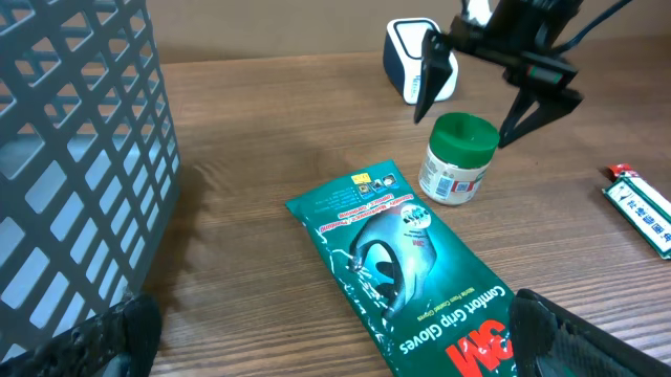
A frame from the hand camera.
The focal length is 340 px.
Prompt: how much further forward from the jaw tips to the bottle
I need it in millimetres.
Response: Roughly 261 mm.

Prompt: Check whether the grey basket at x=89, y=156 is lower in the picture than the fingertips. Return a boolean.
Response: False.

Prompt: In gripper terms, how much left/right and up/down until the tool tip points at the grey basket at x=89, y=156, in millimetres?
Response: Left: 141 mm / up: 4 mm.

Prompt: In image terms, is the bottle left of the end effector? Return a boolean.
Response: False

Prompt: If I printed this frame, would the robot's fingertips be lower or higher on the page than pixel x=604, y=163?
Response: Lower.

